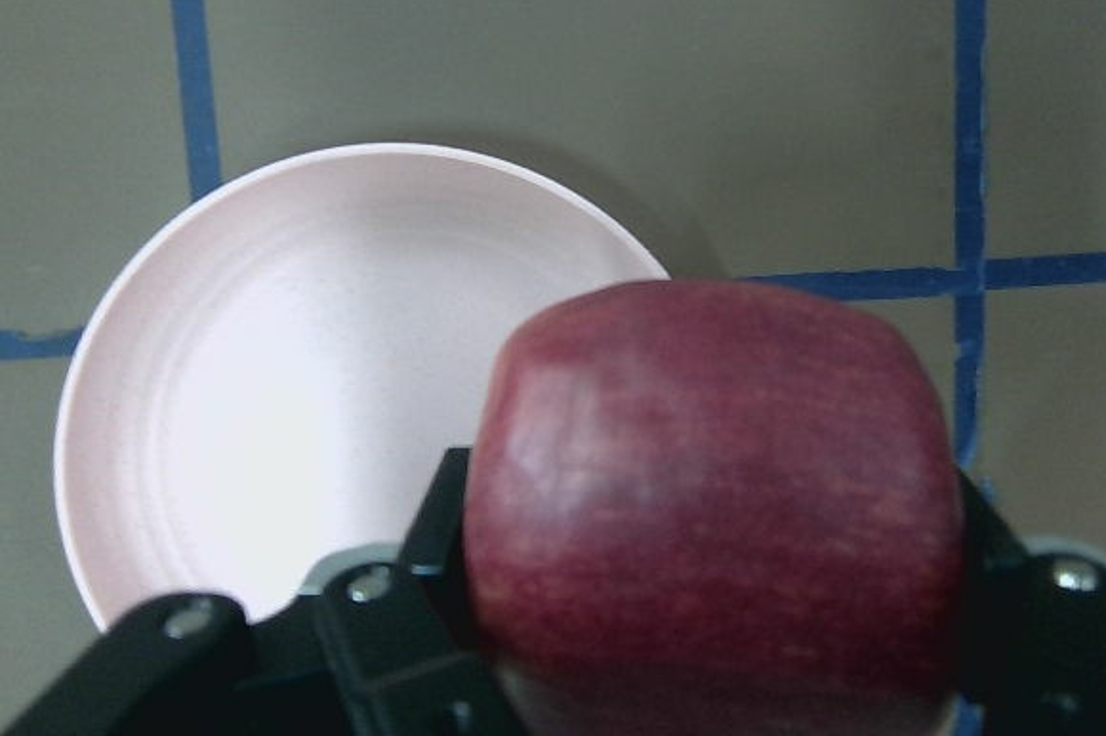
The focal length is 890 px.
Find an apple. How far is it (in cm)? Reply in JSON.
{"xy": [714, 534], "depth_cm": 11.1}
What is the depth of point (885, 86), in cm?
28.3
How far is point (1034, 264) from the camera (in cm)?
29.1
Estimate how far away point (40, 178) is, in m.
0.278
